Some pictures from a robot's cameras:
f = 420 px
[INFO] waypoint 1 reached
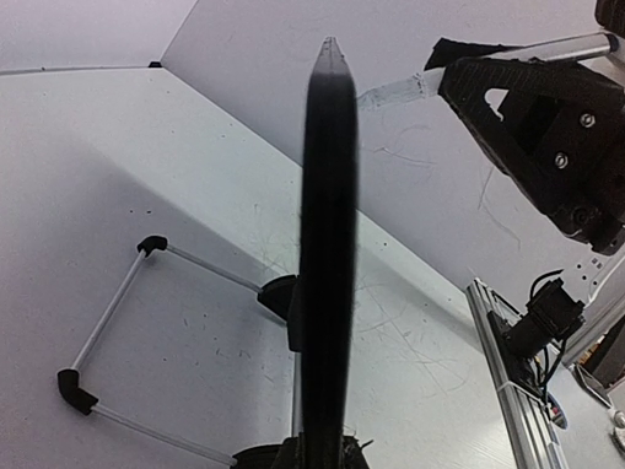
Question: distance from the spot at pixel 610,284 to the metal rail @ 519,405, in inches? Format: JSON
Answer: {"answer_in": 17.3}

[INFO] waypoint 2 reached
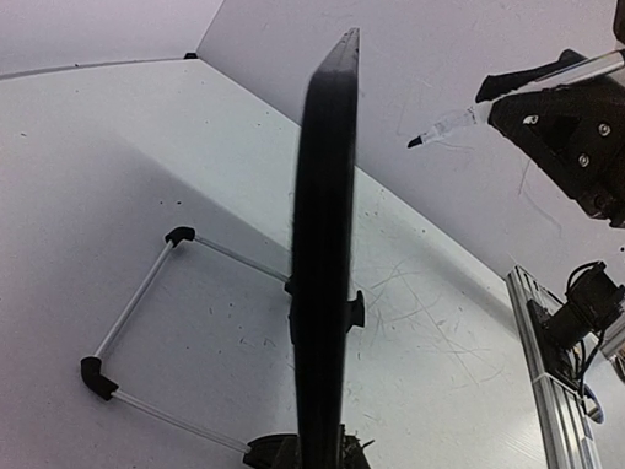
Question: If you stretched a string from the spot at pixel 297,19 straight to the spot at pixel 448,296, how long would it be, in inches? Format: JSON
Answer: {"answer_in": 20.6}

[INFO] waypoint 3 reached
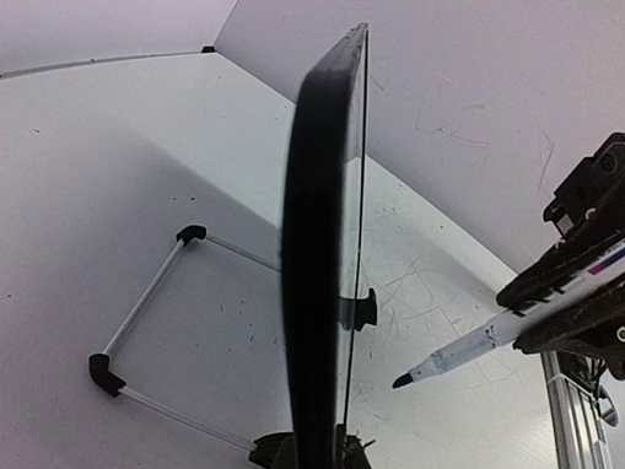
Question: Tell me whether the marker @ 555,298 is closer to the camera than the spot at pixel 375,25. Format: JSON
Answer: {"answer": true}

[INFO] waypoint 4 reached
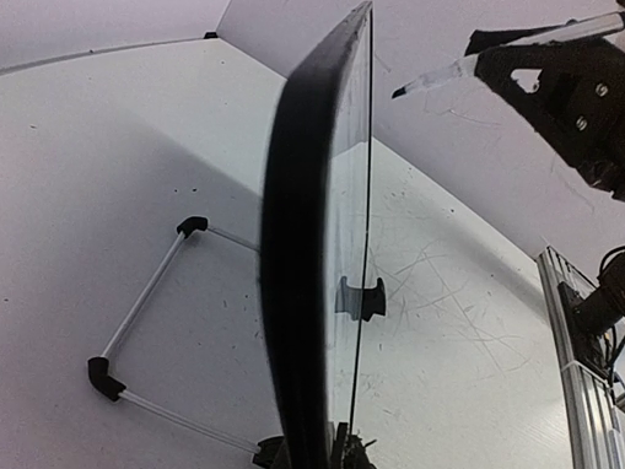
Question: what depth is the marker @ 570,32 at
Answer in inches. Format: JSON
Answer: {"answer_in": 6.4}

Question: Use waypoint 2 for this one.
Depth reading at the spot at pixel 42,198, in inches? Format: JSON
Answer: {"answer_in": 10.6}

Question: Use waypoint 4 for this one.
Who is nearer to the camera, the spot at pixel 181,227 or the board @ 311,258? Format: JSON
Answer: {"answer": "board @ 311,258"}

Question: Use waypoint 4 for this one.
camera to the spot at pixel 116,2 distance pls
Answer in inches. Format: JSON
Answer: {"answer_in": 17.6}

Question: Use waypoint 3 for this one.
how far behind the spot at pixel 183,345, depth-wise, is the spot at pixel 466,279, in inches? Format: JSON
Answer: {"answer_in": 12.3}

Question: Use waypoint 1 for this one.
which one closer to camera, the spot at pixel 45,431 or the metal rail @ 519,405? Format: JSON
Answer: {"answer": "spot at pixel 45,431"}

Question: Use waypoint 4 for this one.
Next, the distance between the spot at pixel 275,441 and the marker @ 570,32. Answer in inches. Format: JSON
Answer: {"answer_in": 10.5}

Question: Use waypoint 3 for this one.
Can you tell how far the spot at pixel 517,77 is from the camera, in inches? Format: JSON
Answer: {"answer_in": 23.3}

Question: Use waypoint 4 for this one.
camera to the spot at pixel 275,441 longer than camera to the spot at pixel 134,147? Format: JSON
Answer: {"answer": false}

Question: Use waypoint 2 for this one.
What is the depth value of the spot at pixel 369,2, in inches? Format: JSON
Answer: {"answer_in": 24.6}

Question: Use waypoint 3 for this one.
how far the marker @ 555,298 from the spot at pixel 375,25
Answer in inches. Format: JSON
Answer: {"answer_in": 25.2}

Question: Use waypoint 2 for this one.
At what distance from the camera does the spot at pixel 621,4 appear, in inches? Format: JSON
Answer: {"answer_in": 6.2}

